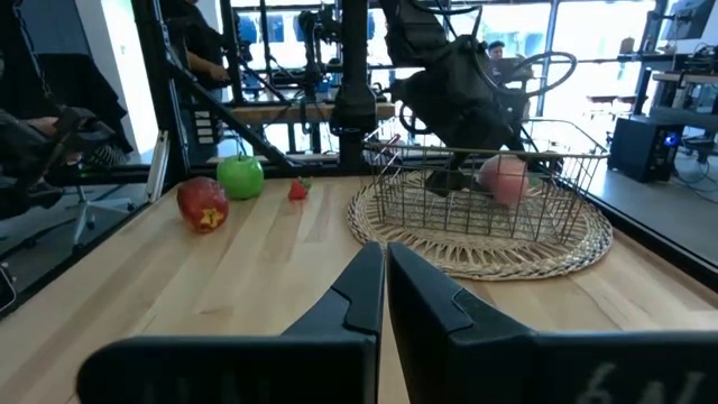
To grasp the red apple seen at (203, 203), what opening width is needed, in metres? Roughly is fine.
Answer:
0.06
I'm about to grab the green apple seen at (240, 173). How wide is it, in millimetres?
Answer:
76
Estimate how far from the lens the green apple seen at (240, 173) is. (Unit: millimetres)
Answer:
619
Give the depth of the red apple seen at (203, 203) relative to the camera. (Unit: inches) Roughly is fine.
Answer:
20
